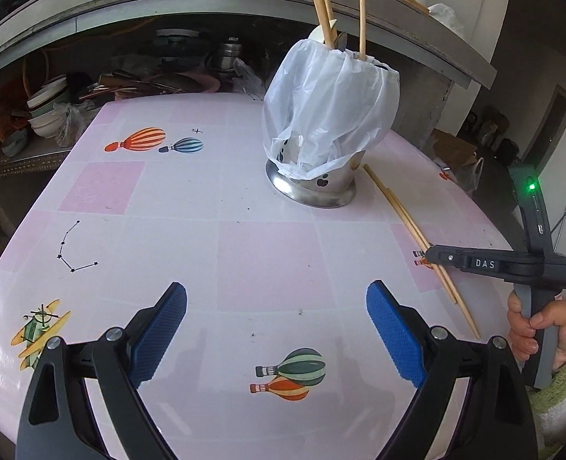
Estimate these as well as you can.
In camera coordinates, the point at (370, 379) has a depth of 6 inches.
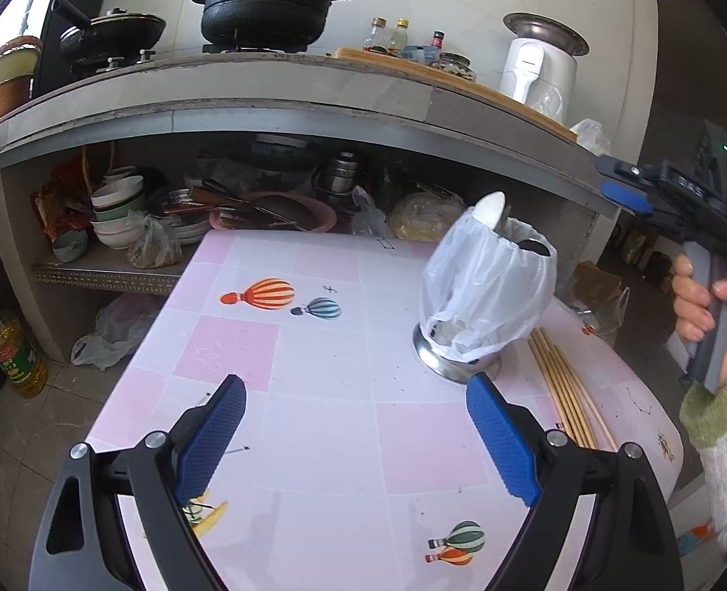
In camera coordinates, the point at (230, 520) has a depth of 6 inches.
